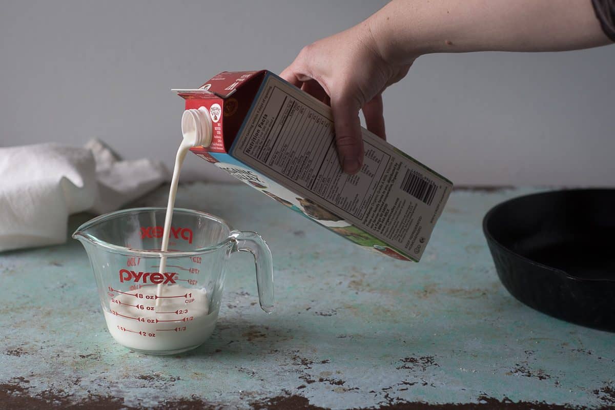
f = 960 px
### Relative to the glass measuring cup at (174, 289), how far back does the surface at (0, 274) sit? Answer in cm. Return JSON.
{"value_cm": 13.1}

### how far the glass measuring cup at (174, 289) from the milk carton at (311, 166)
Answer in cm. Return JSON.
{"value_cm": 13.2}

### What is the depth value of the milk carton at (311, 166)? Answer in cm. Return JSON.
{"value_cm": 62.9}

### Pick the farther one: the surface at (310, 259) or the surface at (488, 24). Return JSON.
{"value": "surface at (310, 259)"}

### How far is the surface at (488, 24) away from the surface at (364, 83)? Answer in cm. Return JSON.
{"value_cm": 10.2}

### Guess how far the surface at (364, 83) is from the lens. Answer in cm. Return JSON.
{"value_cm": 68.3}

